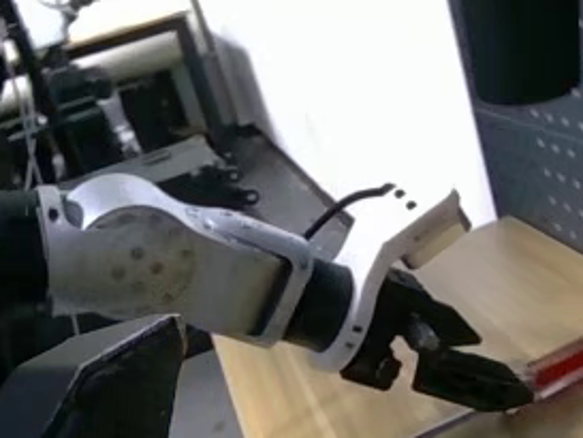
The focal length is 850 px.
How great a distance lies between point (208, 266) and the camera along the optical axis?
0.40 metres

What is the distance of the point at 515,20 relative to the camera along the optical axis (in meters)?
0.43

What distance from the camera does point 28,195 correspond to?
15.01 inches

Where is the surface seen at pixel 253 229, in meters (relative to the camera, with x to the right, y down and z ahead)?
(-0.018, 0.005, 0.416)

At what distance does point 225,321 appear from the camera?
1.377ft

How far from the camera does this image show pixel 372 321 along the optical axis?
0.45m

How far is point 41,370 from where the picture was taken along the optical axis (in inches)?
3.16

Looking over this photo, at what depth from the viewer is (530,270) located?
66.1 cm

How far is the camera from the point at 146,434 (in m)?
0.09

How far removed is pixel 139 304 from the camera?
39.4 centimetres
